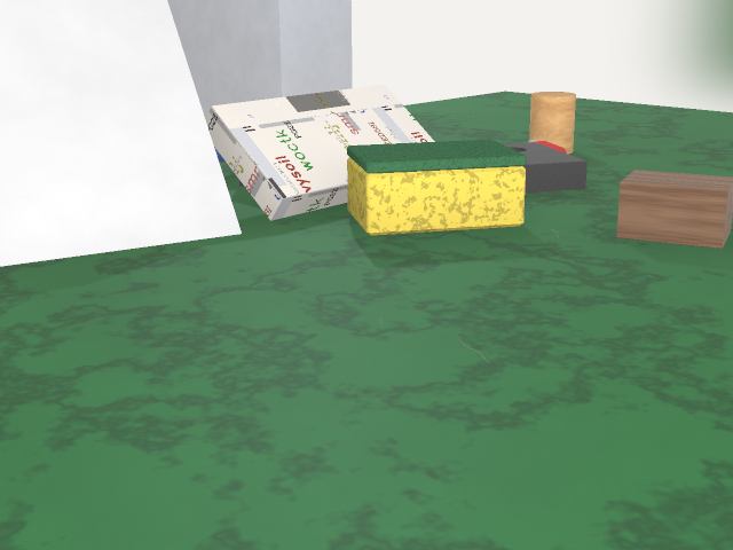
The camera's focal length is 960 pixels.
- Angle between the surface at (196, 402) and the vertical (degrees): 90
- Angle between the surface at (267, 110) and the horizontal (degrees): 37
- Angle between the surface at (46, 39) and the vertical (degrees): 42
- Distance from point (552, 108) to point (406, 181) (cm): 27
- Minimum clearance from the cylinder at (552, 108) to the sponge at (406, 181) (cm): 18
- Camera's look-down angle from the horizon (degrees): 17
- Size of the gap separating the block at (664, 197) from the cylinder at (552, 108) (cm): 22
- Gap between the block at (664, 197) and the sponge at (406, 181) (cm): 5
